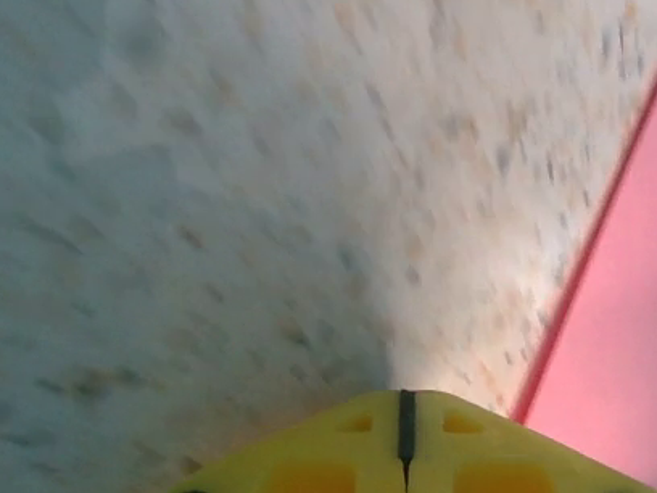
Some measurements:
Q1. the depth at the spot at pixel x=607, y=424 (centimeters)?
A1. 13.5 centimeters, roughly.

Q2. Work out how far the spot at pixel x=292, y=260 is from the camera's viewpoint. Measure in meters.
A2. The camera is 0.083 meters from the spot at pixel x=292, y=260.

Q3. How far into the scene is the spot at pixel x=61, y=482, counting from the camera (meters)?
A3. I'd estimate 0.079 meters.

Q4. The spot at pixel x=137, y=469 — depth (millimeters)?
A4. It's about 83 millimeters away.

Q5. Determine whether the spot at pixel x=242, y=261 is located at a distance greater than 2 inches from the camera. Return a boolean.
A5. True

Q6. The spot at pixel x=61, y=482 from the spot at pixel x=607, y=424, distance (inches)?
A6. The distance is about 4.3 inches.

